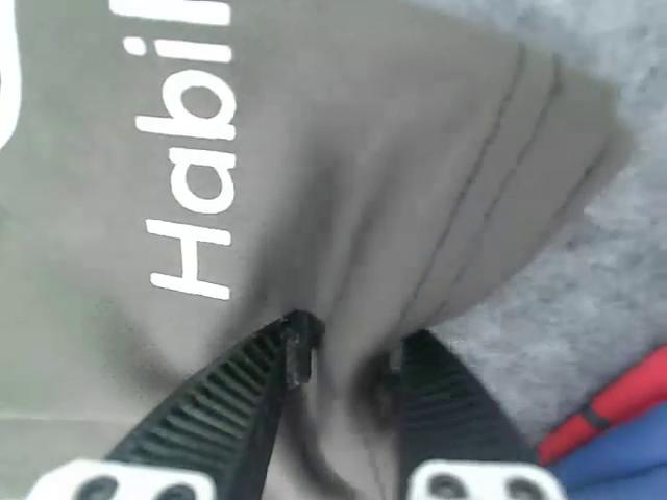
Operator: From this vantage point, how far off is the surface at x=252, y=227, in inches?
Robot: Approximately 4.9 in.
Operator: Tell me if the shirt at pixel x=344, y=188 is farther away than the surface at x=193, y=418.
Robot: Yes.
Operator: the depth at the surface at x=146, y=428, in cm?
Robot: Approximately 8.6 cm.
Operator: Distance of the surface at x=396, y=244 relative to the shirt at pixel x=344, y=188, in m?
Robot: Approximately 0.019 m.
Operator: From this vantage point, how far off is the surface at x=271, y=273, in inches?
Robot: Approximately 5.1 in.
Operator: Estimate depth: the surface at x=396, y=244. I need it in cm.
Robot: Approximately 11.6 cm.
